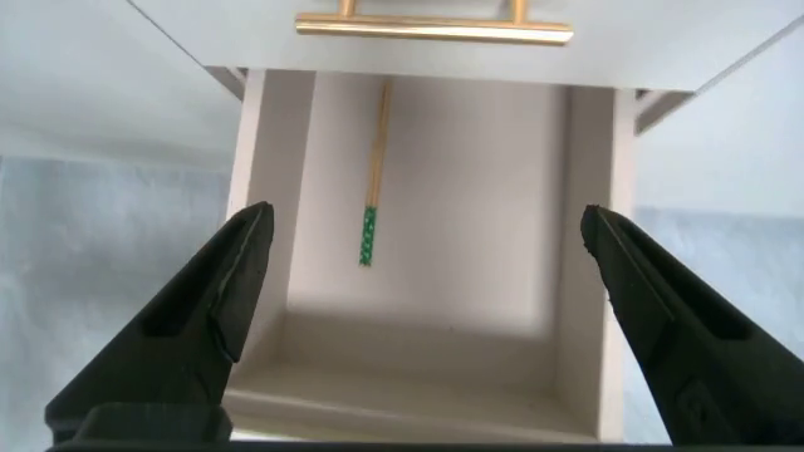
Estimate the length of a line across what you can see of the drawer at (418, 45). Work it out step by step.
Physical size ≈ 36.9 cm
Edges: (181, 45), (758, 45)
Size in pixels = 758 - 181 = 577 px
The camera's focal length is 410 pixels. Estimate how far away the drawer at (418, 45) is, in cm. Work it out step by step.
Depth = focal length · physical size / size in pixels = 410 · 36.9 / 577 = 26.2 cm
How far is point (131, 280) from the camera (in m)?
0.868
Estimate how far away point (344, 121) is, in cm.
50.8
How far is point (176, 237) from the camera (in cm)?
86.5
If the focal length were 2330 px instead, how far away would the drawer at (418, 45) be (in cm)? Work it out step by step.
Depth = focal length · physical size / size in pixels = 2330 · 36.9 / 577 = 149.0 cm
